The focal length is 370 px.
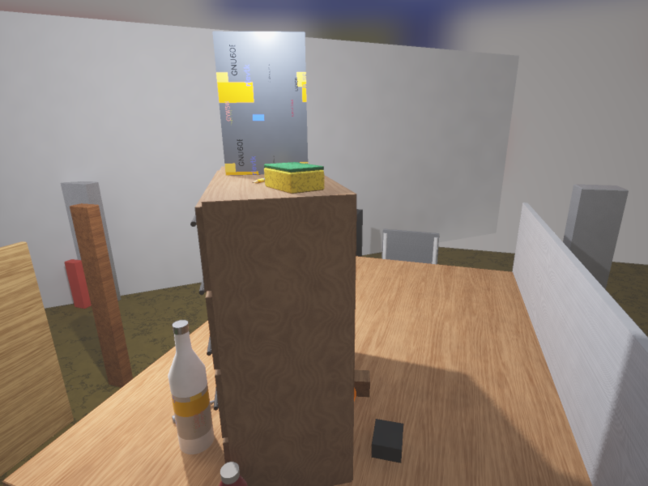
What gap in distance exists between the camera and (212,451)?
820 millimetres

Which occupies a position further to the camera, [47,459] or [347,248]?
[47,459]

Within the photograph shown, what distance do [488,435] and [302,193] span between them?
71.6 centimetres

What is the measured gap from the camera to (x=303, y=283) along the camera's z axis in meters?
0.597

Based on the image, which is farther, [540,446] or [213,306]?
[540,446]

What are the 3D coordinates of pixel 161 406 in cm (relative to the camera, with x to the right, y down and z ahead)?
(-41.9, 42.1, 95.7)

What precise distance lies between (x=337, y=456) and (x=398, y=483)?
141mm

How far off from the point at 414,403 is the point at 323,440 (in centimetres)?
34.7

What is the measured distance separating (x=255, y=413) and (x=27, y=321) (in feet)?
6.025

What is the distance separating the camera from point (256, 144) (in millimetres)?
805

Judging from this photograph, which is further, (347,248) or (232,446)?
(232,446)

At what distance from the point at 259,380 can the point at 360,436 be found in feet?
1.191

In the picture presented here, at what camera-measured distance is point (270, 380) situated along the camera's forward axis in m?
0.638

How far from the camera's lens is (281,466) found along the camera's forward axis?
0.697 meters

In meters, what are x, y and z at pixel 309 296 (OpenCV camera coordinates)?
(-0.023, 0.087, 0.606)

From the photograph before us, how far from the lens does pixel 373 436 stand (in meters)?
0.808

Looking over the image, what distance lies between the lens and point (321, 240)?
58.2 centimetres

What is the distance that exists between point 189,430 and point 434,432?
0.552m

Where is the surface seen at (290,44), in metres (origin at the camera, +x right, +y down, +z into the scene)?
(-0.068, -0.404, 0.753)

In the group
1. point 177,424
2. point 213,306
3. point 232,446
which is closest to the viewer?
point 213,306

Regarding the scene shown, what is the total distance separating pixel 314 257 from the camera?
0.588m

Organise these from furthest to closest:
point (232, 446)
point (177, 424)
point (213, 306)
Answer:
point (177, 424) > point (232, 446) > point (213, 306)

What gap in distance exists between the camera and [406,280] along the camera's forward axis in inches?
67.37
